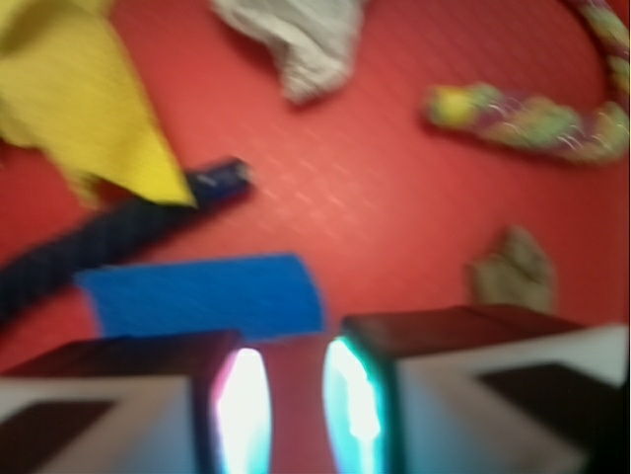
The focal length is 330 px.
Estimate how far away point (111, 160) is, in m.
0.105
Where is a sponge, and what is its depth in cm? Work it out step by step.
Location: (202, 297)
Endpoints: (95, 309), (319, 293)
Apparent size = sqrt((319 - 95)^2 + (309 - 293)^2) = 225 px
Physical size: about 7.1 cm
Depth = focal length * physical size / apparent size = 330 * 7.1 / 225 = 10.4 cm
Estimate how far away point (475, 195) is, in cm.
11.9
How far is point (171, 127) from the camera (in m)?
0.117
